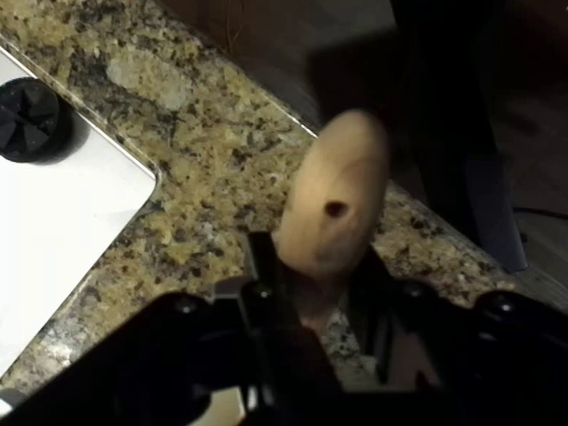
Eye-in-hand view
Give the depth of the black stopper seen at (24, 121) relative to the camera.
48.8 cm
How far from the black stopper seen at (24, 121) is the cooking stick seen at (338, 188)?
44.7 cm
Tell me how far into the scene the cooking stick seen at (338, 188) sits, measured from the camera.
13.4 cm
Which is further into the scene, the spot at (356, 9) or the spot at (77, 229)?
the spot at (356, 9)
